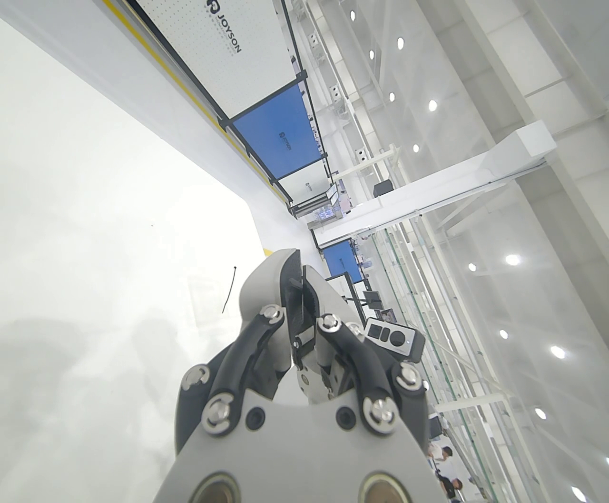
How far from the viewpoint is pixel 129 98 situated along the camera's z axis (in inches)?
42.55

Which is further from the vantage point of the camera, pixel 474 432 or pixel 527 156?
pixel 474 432

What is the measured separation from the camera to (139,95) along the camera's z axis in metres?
1.151

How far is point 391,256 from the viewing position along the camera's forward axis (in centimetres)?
517.2

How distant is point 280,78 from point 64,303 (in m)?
2.260

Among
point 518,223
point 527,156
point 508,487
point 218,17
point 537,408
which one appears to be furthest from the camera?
point 508,487

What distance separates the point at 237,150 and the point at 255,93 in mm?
525

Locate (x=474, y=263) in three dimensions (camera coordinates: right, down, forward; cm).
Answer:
(308.1, -0.9, 378.8)

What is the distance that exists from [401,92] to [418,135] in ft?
2.920

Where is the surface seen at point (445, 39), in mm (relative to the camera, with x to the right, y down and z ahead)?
(1980, -3071, 2816)

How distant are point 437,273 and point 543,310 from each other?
185.0 cm

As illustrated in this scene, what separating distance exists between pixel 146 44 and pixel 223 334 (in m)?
2.024

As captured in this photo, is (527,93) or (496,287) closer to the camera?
(527,93)

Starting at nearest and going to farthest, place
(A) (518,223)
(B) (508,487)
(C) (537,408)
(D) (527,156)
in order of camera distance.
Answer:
(D) (527,156) < (A) (518,223) < (C) (537,408) < (B) (508,487)

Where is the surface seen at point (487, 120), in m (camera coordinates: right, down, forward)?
(2.427, -1.859, 2.709)

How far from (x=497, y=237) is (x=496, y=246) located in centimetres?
15.2

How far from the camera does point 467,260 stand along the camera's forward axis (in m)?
3.935

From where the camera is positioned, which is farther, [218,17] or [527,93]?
[527,93]

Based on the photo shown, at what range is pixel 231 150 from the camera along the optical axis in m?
2.051

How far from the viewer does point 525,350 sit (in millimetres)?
3230

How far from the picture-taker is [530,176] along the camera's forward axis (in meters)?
2.499

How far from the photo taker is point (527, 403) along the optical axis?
11.106ft

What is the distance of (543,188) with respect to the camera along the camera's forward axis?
2.403 m
